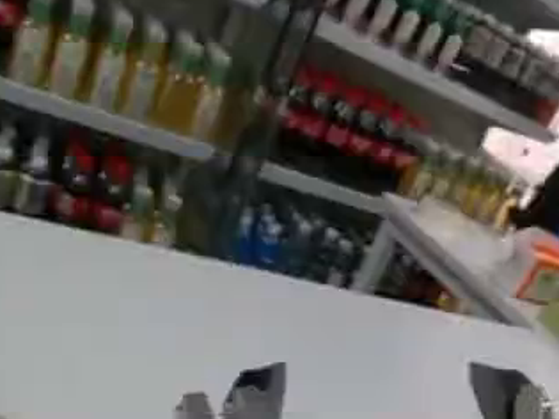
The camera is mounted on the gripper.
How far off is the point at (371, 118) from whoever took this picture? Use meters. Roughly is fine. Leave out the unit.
1.5
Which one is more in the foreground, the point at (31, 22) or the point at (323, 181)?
point at (31, 22)
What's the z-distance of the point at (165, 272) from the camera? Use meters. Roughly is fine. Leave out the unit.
0.6
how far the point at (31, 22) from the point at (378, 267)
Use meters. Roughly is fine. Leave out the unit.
0.9
